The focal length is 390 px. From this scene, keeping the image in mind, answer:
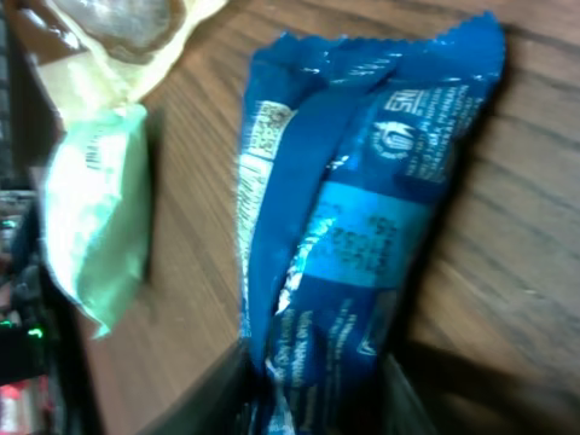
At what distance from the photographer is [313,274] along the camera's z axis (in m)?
0.072

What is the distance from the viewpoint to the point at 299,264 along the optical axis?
0.239 ft

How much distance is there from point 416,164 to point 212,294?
12.9cm

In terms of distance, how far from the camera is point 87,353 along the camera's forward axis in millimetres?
413

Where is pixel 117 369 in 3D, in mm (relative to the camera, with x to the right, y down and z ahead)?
(-136, 121, 321)

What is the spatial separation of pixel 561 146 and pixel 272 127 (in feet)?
0.172

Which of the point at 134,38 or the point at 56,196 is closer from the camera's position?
the point at 134,38

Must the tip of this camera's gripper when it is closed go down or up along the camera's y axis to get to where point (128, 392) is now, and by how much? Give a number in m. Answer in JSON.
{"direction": "down", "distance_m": 0.097}

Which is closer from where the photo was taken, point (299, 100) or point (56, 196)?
point (299, 100)

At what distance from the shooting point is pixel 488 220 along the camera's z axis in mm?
74

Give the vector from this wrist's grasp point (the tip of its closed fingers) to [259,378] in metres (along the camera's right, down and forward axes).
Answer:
(-0.012, -0.001, -0.013)

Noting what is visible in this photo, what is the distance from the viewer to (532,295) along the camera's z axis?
6.9 centimetres

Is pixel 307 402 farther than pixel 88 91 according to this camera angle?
No

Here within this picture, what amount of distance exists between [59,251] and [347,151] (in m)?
0.213

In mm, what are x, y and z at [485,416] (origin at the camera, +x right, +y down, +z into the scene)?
(40, 41, 77)

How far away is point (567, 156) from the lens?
63mm

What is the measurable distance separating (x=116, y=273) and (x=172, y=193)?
2.56 inches

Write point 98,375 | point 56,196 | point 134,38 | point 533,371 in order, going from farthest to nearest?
point 98,375 → point 56,196 → point 134,38 → point 533,371

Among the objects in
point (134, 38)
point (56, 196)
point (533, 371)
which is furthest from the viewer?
point (56, 196)

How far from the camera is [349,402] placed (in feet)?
0.262

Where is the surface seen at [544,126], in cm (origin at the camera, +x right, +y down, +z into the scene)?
(4.5, -1.6, 6.5)

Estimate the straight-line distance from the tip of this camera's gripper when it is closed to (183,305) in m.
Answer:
0.123

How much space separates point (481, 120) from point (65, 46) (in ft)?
0.809

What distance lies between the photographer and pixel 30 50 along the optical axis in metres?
0.243

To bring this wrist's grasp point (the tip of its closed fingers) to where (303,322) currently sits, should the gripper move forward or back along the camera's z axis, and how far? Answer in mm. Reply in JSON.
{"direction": "back", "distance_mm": 20}

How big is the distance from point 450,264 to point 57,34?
0.827ft

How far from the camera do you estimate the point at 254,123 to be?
8.4 centimetres
